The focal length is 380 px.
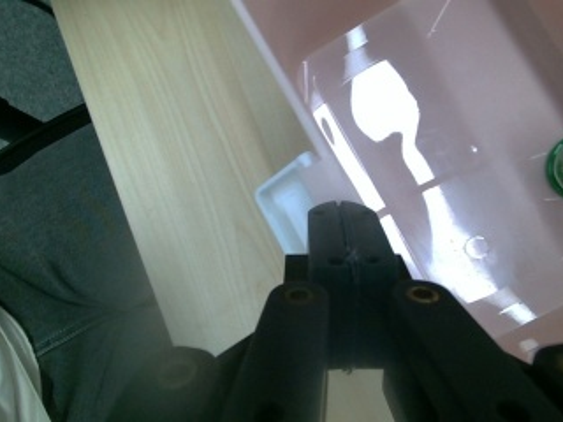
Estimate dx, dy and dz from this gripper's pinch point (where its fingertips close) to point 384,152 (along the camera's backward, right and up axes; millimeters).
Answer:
(-118, 47, 42)

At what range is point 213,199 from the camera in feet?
0.84

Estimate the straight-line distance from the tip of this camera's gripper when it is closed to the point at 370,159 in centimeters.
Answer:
13.1

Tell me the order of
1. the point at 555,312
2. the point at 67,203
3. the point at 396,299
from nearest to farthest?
the point at 396,299
the point at 555,312
the point at 67,203

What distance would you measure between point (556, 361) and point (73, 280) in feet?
1.27

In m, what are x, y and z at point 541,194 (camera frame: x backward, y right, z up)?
(-0.211, 0.150, 0.010)

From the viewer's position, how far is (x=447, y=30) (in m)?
0.22

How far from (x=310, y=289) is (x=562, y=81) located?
0.730 feet

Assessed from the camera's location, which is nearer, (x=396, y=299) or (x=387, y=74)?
(x=396, y=299)

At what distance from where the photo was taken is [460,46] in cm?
22.1

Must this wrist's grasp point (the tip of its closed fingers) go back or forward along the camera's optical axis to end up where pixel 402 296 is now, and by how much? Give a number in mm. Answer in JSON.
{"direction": "back", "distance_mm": 40}

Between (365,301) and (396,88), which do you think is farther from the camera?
(396,88)

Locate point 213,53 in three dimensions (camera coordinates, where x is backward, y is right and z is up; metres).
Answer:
(-0.259, -0.045, 0.106)

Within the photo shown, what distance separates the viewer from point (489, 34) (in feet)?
0.71

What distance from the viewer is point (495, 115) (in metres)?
0.22

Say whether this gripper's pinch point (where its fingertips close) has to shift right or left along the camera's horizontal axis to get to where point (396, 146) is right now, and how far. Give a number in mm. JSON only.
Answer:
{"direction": "right", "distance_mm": 54}

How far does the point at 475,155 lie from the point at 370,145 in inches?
2.45

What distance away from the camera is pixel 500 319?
0.22 m

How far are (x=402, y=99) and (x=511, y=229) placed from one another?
100 millimetres

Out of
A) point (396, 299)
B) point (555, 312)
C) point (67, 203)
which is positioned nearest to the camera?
point (396, 299)

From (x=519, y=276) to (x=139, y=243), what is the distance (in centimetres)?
24.2

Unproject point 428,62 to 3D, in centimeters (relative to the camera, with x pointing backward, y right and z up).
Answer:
(-22.4, 8.9, 9.0)

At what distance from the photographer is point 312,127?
114 millimetres

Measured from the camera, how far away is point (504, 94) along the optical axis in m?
0.21

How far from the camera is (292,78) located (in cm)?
24.0

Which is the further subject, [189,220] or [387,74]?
[189,220]

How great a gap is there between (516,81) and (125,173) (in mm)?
256
